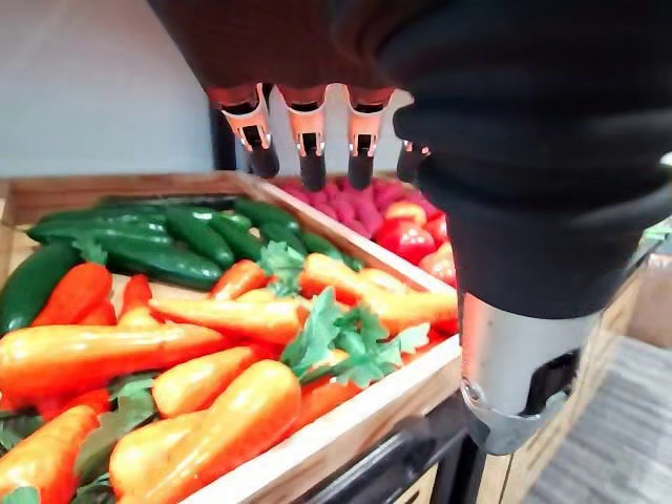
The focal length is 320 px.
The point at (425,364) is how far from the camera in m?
0.207 m
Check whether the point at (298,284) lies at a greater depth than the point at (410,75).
yes
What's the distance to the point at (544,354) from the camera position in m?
0.069 m
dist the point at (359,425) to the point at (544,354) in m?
0.125 m
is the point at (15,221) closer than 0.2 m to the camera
no
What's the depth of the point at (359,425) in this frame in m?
0.168 m
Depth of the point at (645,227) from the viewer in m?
0.047 m
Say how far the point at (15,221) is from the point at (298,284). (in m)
0.333 m
